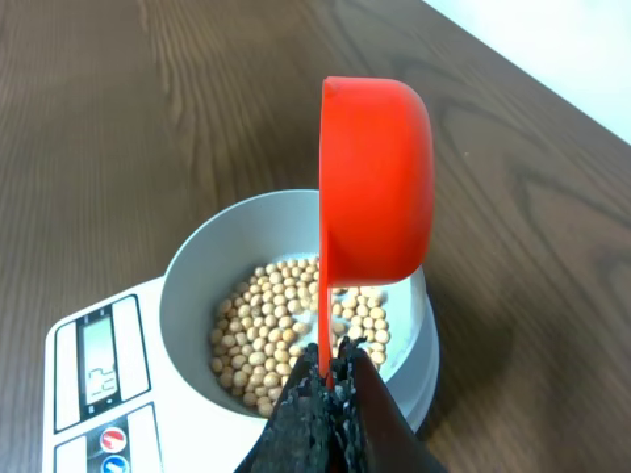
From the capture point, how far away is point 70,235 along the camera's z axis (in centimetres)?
34.0

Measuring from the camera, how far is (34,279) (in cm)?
31.5

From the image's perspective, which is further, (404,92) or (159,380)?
(159,380)

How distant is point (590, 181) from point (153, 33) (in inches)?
21.15

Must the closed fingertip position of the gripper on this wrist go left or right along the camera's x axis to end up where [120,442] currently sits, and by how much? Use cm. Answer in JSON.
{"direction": "left", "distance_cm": 10.1}

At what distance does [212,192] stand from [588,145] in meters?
0.323

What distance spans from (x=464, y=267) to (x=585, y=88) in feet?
0.742

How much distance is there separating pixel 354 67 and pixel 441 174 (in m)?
0.188

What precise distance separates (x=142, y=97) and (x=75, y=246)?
0.666 ft

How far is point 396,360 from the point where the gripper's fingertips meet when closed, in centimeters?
9.6

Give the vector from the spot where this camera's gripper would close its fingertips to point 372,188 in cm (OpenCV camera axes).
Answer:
(1.4, -4.6, 1.3)

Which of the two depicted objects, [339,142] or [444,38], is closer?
[339,142]

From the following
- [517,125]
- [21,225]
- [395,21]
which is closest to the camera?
[21,225]

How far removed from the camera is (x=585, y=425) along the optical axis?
22.3cm

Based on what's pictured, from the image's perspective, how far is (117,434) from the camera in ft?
0.726

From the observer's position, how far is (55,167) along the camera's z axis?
1.303 ft

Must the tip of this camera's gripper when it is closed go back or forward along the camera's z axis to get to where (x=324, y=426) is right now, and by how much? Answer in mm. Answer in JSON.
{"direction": "back", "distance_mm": 27}

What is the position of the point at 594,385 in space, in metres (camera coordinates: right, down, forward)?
(0.157, 0.084, 0.235)

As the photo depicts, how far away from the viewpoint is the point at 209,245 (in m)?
0.222

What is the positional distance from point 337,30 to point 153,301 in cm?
41.2

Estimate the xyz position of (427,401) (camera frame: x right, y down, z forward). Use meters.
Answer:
(0.057, 0.084, 0.217)

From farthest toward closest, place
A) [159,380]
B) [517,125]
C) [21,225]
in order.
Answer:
[517,125] → [21,225] → [159,380]

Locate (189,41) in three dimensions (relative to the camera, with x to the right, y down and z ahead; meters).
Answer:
(-0.159, -0.247, 0.538)

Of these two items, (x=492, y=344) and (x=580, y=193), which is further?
(x=580, y=193)

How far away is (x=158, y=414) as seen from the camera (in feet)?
0.734

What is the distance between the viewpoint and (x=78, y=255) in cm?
32.7

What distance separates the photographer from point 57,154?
0.409m
